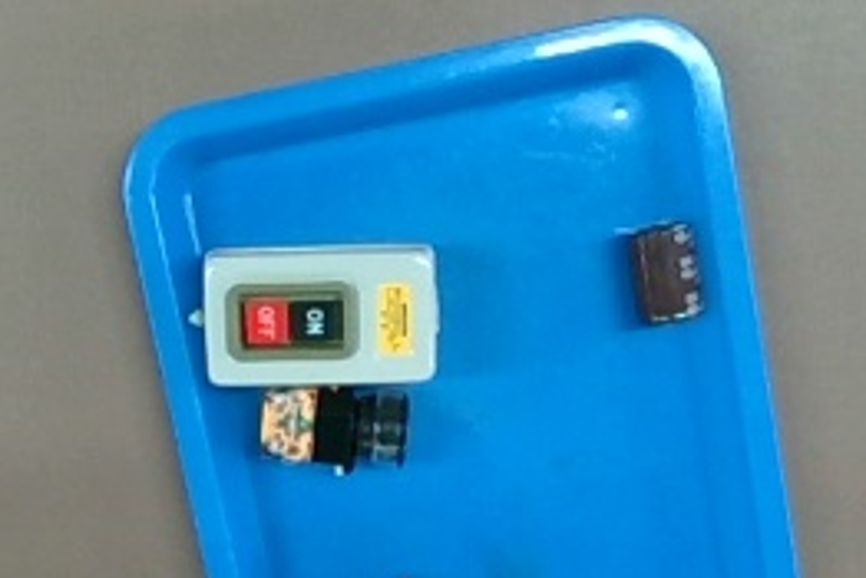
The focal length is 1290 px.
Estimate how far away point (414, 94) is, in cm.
55.9
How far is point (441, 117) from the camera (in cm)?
57.9
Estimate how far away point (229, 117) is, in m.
0.559
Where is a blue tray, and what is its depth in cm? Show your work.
Location: (586, 500)
Opposite edges: (186, 476), (760, 362)
Size in the image = √((760 - 186)² + (476 - 362)²) = 585 px
Physical size ≈ 26.0 cm
Distance from the camera = focal length · physical size / size in the image = 1290 · 26.0 / 585 = 57.3 cm
